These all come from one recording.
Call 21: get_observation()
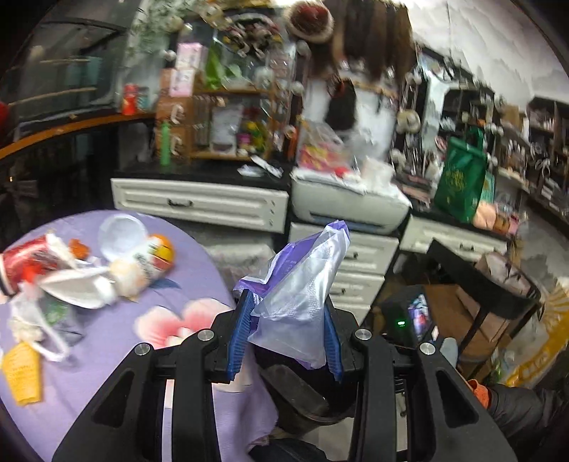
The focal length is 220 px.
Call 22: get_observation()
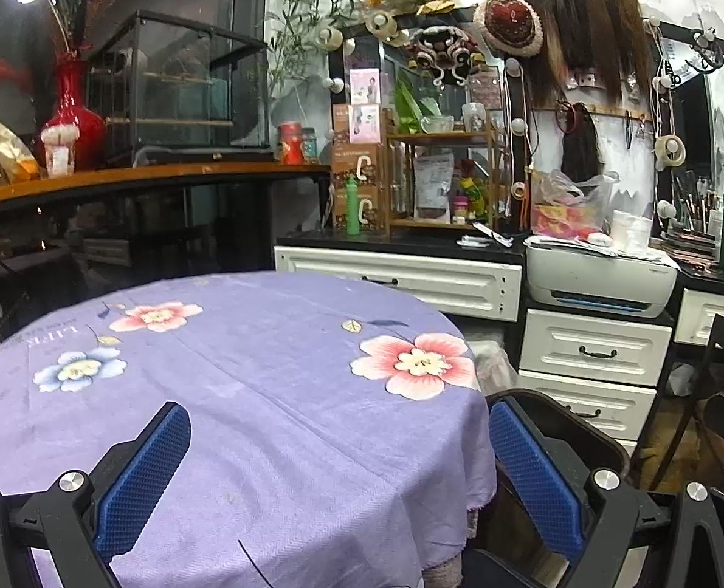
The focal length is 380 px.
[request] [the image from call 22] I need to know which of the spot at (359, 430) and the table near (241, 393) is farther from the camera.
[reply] The table near (241, 393)
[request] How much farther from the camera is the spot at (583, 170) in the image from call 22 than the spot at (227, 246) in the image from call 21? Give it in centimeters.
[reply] 17.5 centimetres
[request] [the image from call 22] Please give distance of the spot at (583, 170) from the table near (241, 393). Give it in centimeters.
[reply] 118.6 centimetres
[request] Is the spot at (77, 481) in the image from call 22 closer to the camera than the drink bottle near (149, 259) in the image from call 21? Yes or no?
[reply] Yes
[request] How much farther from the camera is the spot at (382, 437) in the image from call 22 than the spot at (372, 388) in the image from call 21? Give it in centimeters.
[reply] 25.1 centimetres
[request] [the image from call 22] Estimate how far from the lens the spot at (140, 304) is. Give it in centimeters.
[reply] 65.1 centimetres
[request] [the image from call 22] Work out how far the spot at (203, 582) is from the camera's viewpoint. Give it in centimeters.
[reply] 15.8 centimetres
